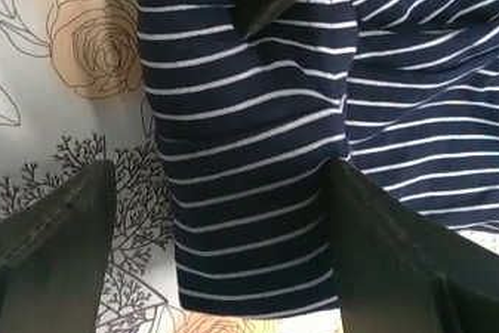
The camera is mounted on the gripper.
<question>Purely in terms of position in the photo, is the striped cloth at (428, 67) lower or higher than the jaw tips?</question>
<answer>In the photo, the striped cloth at (428, 67) appears higher than the jaw tips.</answer>
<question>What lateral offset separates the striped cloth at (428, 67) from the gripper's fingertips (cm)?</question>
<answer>I'd say 6.2 centimeters right.</answer>
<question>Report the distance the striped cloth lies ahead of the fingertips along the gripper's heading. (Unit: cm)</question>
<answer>Approximately 3.8 centimeters.</answer>
